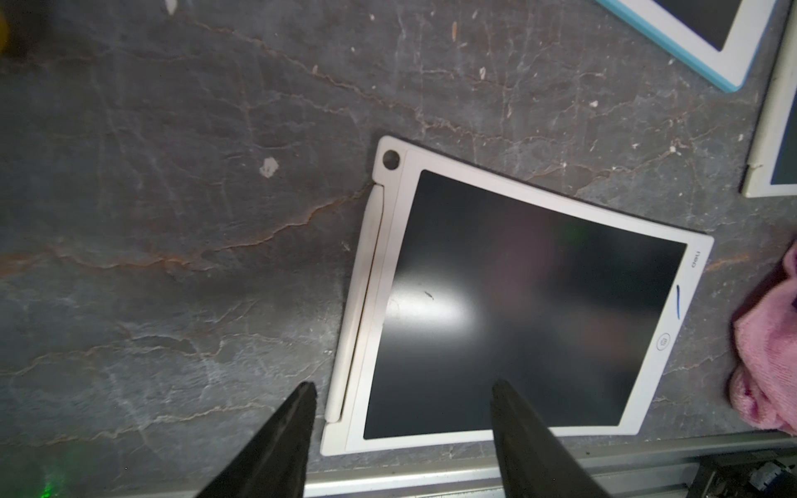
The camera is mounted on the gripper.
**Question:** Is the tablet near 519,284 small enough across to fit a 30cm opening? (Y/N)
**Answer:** Y

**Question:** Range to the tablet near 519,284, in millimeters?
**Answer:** 165mm

